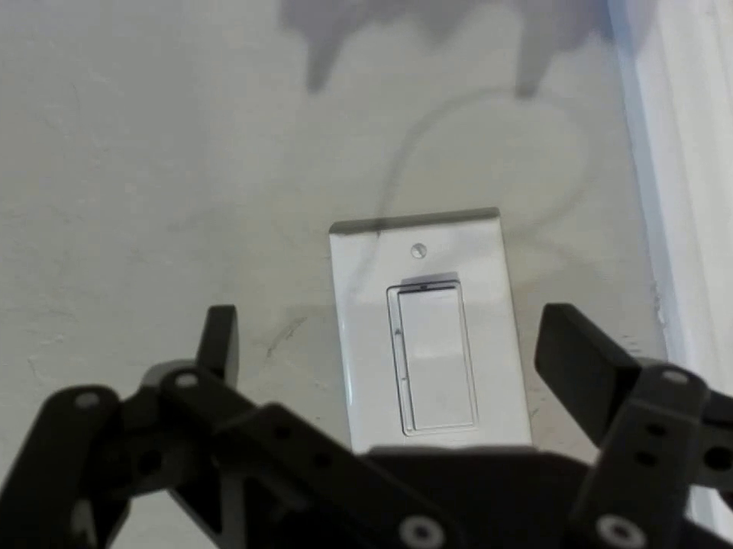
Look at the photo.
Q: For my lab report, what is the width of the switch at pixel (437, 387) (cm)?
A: 2.8
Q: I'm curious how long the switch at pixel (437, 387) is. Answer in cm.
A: 6.2
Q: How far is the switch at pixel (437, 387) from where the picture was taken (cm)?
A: 24.6
